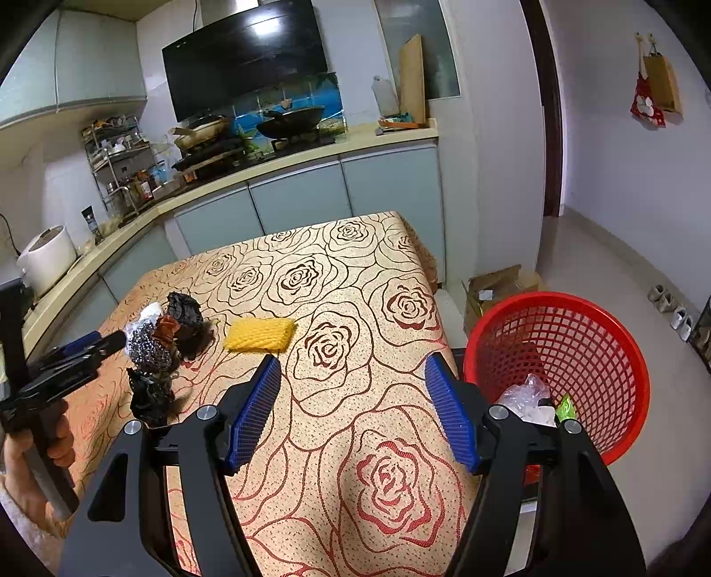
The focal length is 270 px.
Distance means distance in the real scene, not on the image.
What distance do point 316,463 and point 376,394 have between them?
7.4 cm

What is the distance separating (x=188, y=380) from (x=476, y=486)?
294mm

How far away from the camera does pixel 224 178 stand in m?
0.909

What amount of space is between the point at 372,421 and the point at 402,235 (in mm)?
304

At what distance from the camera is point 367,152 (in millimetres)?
923

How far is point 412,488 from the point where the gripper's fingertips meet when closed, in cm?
9.9

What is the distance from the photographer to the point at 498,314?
0.257 metres

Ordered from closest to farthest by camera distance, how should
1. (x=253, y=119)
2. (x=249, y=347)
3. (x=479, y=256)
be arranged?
1. (x=249, y=347)
2. (x=479, y=256)
3. (x=253, y=119)

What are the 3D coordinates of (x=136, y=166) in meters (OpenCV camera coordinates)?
(-1.212, -0.702, 1.046)

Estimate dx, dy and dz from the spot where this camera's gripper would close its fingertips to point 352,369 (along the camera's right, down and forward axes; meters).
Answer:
(-0.002, 0.033, 0.106)

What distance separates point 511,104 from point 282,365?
925 mm

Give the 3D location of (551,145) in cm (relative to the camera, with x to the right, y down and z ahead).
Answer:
(150.3, -110.9, 144.1)

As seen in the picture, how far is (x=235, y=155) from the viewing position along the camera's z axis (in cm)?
114.0

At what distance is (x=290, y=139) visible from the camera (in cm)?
109.7

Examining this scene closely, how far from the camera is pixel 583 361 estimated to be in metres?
0.240

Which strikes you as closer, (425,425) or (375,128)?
(425,425)

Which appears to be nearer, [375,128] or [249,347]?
[249,347]

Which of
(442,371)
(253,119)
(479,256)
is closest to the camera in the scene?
(442,371)

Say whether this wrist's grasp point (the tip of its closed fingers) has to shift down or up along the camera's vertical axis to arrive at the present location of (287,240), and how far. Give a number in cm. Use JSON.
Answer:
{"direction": "up", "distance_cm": 13.3}

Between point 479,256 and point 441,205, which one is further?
point 441,205

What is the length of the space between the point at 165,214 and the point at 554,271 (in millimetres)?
1982

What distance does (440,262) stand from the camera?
1239mm

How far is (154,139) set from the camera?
112.3 centimetres

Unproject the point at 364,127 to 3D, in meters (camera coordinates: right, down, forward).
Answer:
(0.058, -0.890, 1.294)

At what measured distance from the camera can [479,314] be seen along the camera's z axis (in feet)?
2.994

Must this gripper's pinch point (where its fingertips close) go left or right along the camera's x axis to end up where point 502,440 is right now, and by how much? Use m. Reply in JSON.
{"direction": "right", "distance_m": 0.041}

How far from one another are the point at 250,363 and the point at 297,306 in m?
0.094
